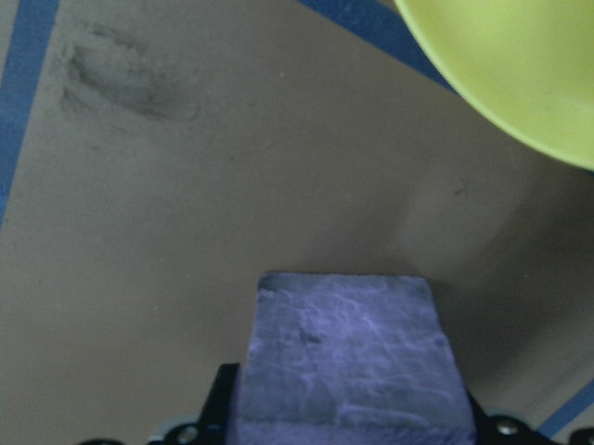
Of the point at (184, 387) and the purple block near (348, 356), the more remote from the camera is the point at (184, 387).
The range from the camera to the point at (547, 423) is 18.8cm.
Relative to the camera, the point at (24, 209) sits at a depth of 14.8cm.
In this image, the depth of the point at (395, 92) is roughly 12.8cm.
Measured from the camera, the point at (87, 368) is 18.0cm away.
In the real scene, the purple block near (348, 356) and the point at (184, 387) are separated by 9.7cm, point to point.
